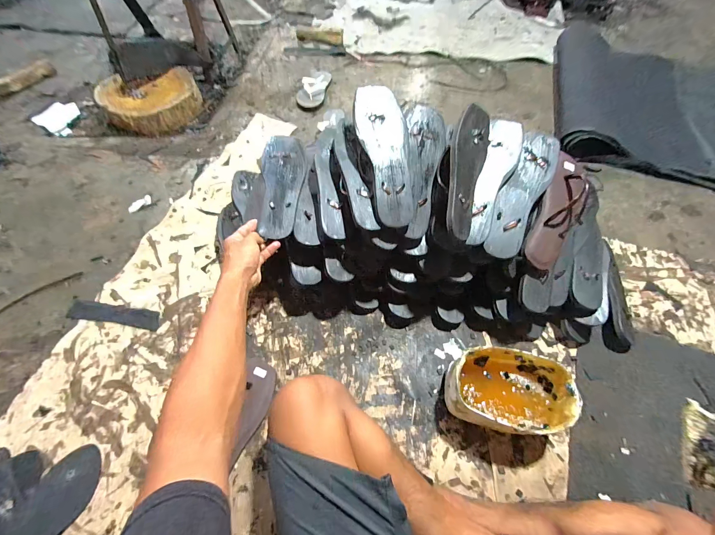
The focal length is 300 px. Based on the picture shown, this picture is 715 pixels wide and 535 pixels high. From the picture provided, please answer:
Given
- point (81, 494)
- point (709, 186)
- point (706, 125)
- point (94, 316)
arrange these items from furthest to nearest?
point (706, 125), point (709, 186), point (94, 316), point (81, 494)

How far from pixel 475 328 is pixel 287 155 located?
1.828ft

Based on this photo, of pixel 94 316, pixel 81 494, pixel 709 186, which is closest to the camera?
pixel 81 494

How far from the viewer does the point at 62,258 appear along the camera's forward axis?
2.575 ft

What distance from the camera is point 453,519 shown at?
1.421 ft

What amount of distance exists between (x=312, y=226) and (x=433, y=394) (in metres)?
0.42

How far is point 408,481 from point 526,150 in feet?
2.02

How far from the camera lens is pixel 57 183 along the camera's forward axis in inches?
35.54

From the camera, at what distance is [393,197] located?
543 mm

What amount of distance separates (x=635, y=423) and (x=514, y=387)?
0.756ft

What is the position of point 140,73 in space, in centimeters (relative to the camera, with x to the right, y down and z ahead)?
(-80.7, -72.1, 113.1)

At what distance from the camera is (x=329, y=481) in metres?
0.38

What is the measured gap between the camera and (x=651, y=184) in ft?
2.90

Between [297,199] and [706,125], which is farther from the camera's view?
[706,125]

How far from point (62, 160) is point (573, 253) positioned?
1469mm

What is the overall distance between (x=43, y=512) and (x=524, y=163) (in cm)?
103.9

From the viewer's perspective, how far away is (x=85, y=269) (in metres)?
0.77

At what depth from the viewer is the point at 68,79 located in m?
1.29

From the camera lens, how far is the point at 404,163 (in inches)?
21.74

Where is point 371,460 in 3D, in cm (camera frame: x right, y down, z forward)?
(1.9, 26.2, 41.3)

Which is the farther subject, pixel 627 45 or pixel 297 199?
pixel 627 45

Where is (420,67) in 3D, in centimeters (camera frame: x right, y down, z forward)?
(26.6, -84.3, 128.1)
